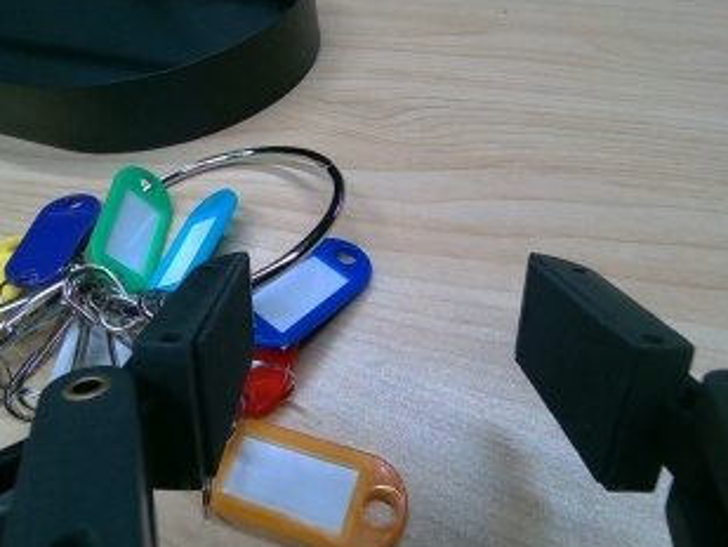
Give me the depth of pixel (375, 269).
~15.3 centimetres
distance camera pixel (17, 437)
~12.6 centimetres
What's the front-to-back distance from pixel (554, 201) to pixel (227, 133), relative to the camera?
~3.9 centimetres
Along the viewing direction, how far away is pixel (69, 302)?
~13.0 centimetres
